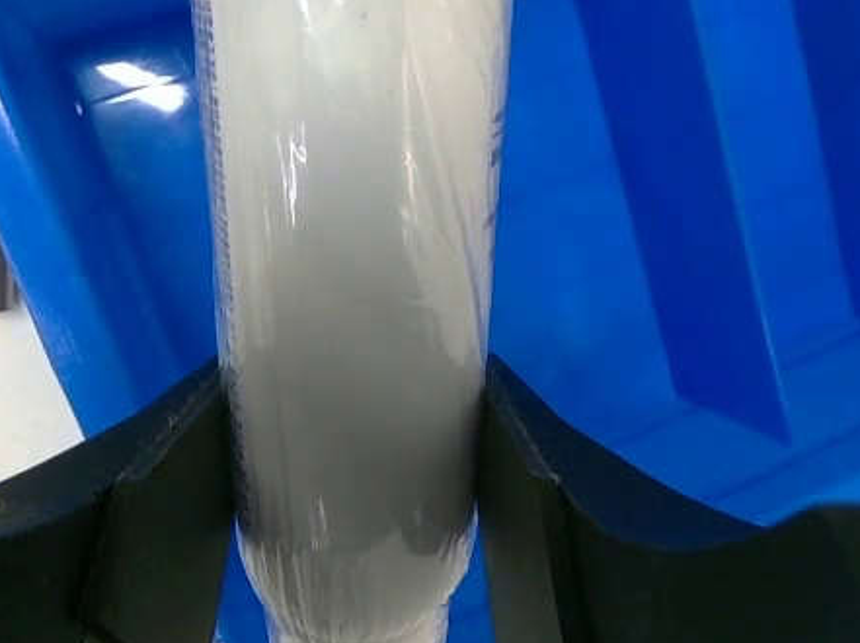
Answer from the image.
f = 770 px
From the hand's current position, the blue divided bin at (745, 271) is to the right.
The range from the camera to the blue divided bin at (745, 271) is 8.6 inches.
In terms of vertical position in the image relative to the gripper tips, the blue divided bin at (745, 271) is further up.
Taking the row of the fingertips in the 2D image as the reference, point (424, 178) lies above it.
